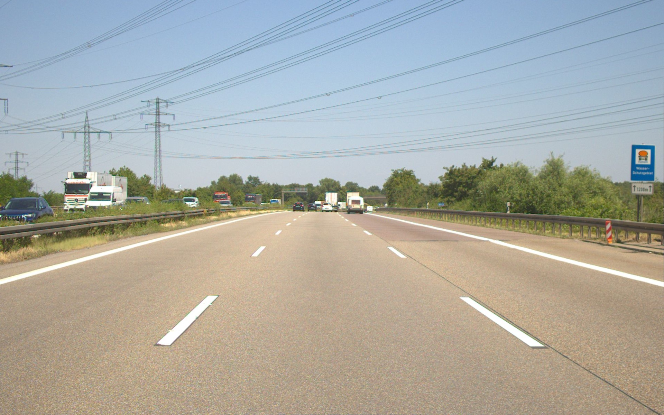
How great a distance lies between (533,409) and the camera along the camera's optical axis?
8.51 m

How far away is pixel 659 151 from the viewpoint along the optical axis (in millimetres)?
40384

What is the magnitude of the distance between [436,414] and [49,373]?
350 centimetres

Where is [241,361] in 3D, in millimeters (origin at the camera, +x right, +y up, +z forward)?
(-800, -1428, 10738)

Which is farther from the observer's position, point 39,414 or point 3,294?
point 3,294

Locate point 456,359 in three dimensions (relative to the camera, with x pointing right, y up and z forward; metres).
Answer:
(1.18, -1.45, 11.04)

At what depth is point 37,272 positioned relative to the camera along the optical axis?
73.2ft

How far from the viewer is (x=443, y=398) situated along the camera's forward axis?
8.96 m

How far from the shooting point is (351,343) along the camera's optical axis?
12.2 metres

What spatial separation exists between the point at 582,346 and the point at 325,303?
528 centimetres

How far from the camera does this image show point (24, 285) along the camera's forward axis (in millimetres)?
19347

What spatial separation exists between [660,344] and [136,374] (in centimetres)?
564

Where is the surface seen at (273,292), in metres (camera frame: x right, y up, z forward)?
(-0.89, -1.38, 18.47)

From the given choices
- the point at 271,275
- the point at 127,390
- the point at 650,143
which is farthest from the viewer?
the point at 650,143

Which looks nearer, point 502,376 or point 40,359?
point 502,376

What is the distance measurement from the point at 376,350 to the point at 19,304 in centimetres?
654

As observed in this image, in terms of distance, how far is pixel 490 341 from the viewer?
41.0ft

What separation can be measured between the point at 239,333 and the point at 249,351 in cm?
149

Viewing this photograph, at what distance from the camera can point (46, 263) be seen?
25754 mm

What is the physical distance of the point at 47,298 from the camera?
55.8 feet

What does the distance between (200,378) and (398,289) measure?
374 inches

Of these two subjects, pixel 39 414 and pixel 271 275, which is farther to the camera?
pixel 271 275

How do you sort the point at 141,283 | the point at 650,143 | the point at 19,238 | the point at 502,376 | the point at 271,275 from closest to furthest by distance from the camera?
the point at 502,376 → the point at 141,283 → the point at 271,275 → the point at 19,238 → the point at 650,143
